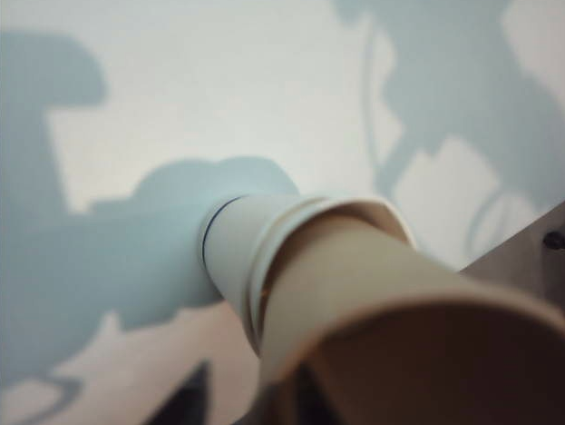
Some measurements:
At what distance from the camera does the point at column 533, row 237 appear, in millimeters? around 1393 mm
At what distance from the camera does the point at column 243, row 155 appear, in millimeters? around 226 mm
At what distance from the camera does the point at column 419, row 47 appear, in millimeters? around 270 mm
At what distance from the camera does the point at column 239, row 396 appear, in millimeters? around 244 mm
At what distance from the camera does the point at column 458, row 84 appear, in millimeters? around 289 mm
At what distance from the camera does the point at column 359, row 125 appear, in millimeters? around 257 mm
